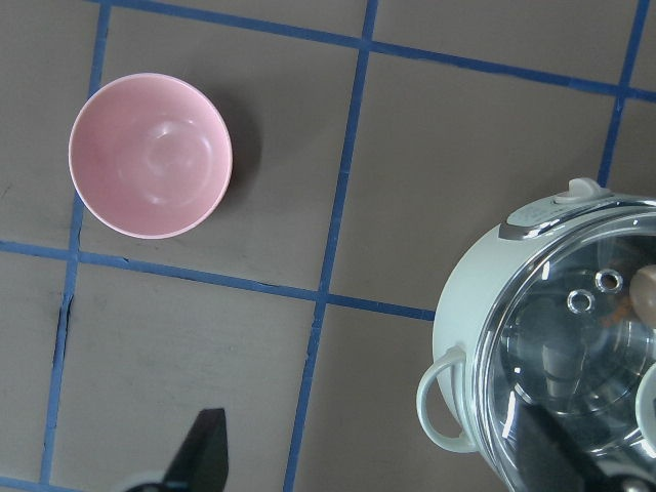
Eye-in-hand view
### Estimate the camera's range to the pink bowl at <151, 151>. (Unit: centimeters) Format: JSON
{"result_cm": 43.4}

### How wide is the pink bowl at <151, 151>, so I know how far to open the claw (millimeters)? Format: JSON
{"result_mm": 132}

